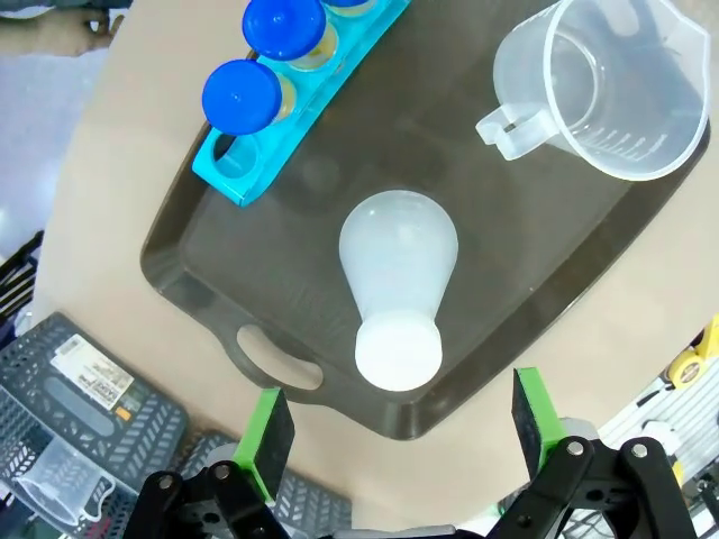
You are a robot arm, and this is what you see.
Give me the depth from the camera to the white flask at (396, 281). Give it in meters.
0.195

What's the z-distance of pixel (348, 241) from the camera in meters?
0.261

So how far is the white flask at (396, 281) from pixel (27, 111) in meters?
1.784

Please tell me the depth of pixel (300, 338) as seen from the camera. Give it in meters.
0.343

